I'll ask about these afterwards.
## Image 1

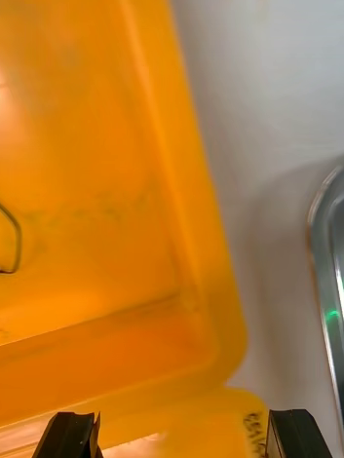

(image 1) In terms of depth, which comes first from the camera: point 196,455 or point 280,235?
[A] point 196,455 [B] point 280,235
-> [B] point 280,235
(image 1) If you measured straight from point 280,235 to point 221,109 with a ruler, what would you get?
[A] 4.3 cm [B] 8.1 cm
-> [B] 8.1 cm
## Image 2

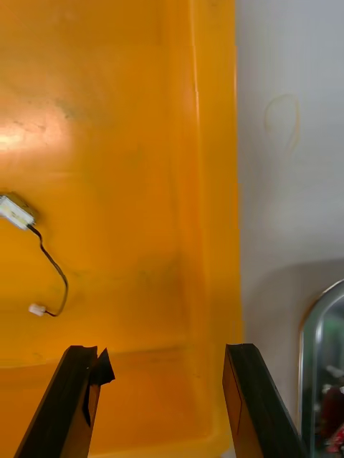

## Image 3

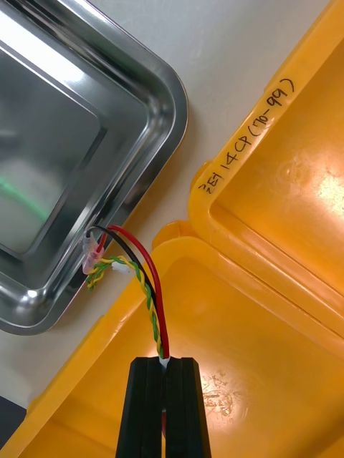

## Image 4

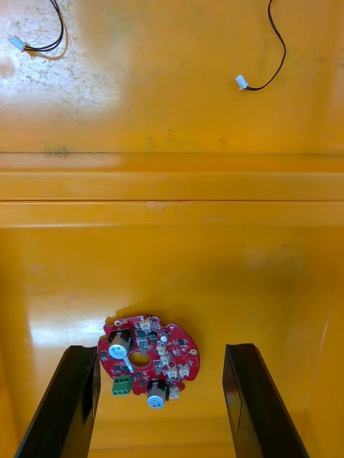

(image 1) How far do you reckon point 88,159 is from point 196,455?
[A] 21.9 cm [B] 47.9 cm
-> [A] 21.9 cm
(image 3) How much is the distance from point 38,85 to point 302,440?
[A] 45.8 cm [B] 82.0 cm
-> [A] 45.8 cm
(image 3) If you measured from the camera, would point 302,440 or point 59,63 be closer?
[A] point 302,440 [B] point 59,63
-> [B] point 59,63
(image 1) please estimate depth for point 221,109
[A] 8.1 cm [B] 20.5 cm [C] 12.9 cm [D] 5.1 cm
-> [B] 20.5 cm
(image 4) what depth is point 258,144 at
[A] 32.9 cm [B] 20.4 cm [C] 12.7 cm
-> [B] 20.4 cm
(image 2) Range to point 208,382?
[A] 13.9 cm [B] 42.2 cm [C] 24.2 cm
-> [A] 13.9 cm
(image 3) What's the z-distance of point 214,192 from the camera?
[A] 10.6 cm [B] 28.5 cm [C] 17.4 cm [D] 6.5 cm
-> [C] 17.4 cm
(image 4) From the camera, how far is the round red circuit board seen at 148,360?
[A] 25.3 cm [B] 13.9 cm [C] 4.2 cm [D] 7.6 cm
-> [A] 25.3 cm
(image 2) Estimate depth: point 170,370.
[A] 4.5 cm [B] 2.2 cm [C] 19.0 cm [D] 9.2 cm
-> [C] 19.0 cm
